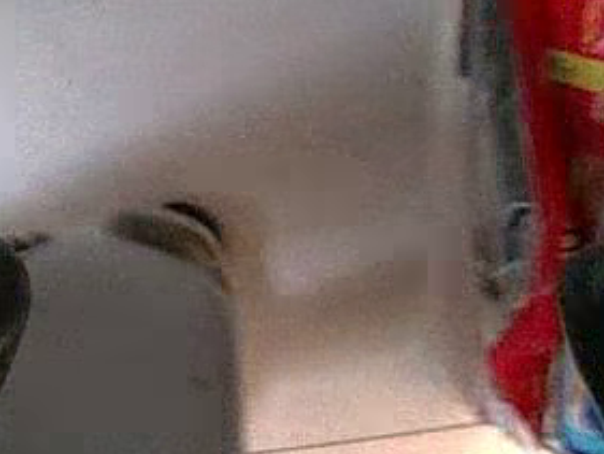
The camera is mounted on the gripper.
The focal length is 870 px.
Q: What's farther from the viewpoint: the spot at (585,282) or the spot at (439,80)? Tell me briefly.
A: The spot at (439,80) is the more distant one.
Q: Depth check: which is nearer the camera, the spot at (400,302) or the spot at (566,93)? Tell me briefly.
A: That would be the spot at (566,93).
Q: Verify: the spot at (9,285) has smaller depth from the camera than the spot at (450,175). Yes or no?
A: yes
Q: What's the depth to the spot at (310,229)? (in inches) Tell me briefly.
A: 25.4 inches or so.
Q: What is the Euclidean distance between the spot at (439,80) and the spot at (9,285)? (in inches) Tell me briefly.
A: approx 22.9 inches
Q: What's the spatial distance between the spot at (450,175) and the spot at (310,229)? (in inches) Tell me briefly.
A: They're about 4.4 inches apart.
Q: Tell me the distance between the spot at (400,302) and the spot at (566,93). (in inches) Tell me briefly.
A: I'd say 11.0 inches.
